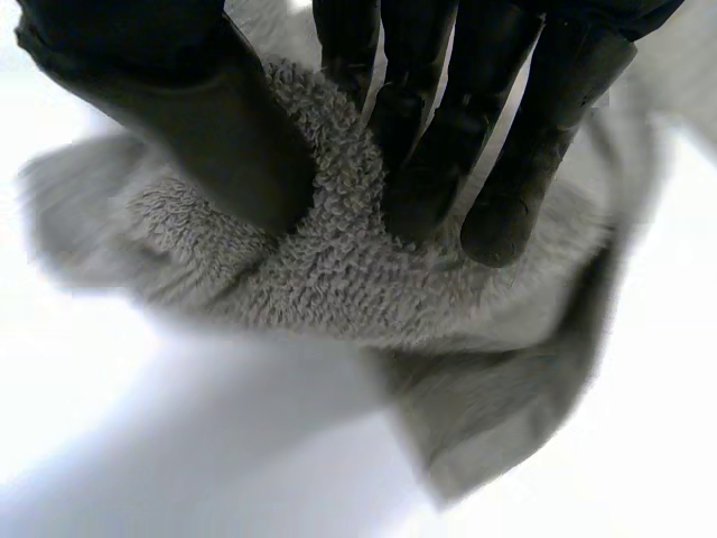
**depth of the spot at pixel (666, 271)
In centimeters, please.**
35.8

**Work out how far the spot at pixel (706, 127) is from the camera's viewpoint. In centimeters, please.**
57.0

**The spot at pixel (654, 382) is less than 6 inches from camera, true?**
no

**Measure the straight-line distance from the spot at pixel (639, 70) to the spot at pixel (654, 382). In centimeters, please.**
51.6

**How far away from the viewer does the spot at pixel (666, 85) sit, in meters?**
0.588

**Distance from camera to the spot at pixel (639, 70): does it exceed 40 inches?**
no

